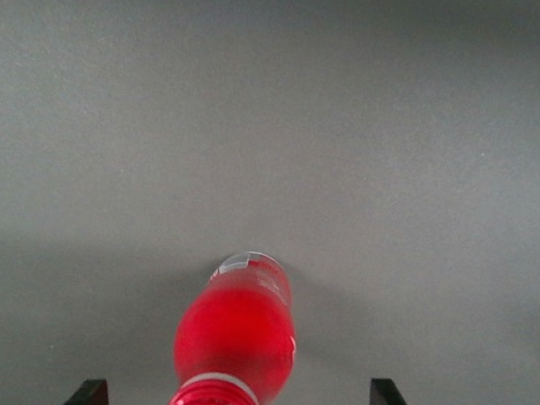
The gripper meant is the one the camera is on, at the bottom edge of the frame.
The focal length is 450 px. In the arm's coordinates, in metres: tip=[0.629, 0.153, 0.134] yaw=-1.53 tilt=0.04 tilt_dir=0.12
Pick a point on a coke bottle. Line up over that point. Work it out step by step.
Coke bottle: at (231, 361)
Where the gripper would land: (234, 387)
Error right in the picture ~ -0.002 m
Error up in the picture ~ 0.009 m
Picture right, in the arm's axes = (cos(yaw), sin(yaw)) = (cos(-1.53), sin(-1.53)) = (0.041, -0.999)
Picture up, in the arm's axes = (-sin(yaw), cos(yaw)) = (0.999, 0.041)
Move = error right * picture right + error up * picture up = -0.002 * (0.041, -0.999) + 0.009 * (0.999, 0.041) = (0.009, 0.002) m
New position = tip + move = (0.629, 0.153) + (0.009, 0.002) = (0.638, 0.155) m
Distance to move = sqrt(0.009**2 + 0.002**2) = 0.009 m
Lined up to begin with (within 0.02 m)? 0.009 < 0.02, so yes
